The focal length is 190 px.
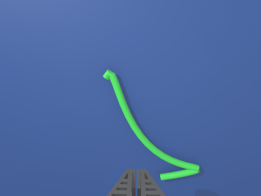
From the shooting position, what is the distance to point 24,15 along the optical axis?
0.529 feet

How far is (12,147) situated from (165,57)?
187 millimetres

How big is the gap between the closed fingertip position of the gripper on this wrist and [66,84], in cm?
10.1

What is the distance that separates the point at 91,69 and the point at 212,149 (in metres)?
0.135

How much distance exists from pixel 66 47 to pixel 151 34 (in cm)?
7.3

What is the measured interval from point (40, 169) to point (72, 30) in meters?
0.156

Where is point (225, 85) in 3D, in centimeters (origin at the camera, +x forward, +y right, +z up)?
(16.0, 7.9, 1.1)

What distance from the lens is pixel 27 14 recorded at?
0.527 feet

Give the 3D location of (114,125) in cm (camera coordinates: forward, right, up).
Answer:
(18.5, -1.6, -2.6)

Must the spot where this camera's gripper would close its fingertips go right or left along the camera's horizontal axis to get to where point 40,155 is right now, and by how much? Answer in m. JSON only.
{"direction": "left", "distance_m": 0.101}

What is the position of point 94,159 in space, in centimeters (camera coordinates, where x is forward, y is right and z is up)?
(20.2, -3.8, -6.5)

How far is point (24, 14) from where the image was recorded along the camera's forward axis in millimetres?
161

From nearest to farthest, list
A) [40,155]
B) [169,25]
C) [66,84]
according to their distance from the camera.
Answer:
[169,25], [66,84], [40,155]

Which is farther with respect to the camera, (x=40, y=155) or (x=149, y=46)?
(x=40, y=155)

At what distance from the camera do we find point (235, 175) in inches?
7.39

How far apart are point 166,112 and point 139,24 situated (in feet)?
0.259

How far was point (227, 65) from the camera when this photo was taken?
155mm

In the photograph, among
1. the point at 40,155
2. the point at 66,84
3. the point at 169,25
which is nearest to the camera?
the point at 169,25

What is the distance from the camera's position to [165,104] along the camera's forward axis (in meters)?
0.172

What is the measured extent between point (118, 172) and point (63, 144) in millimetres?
65

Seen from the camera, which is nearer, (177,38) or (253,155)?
(177,38)

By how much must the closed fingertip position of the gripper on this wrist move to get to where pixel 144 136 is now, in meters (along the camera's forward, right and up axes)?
(0.046, 0.009, 0.019)

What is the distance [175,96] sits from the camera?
0.553 ft

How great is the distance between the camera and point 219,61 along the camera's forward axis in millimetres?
155

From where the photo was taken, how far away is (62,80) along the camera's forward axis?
177mm
